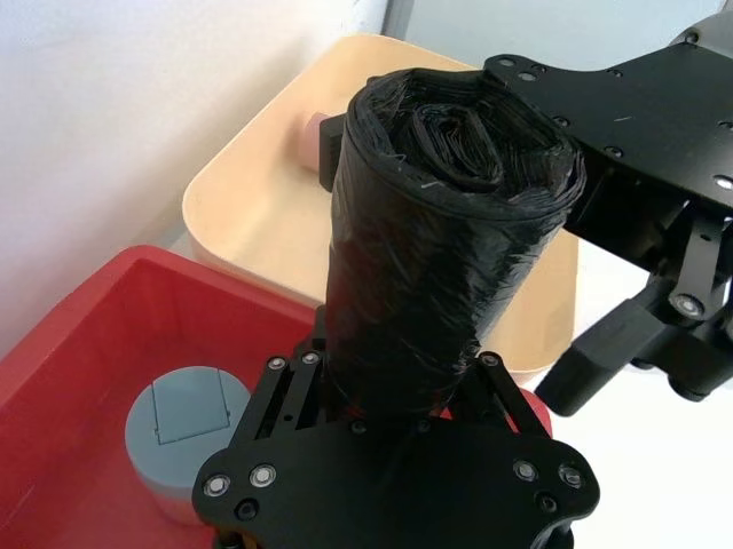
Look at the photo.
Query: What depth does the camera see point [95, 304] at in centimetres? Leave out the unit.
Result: 20.6
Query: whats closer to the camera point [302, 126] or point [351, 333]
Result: point [351, 333]
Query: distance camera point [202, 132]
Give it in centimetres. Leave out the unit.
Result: 33.9
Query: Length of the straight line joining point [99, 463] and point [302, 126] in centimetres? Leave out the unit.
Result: 32.0
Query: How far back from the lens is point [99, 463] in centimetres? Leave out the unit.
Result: 22.5
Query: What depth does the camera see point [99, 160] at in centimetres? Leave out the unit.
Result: 25.6
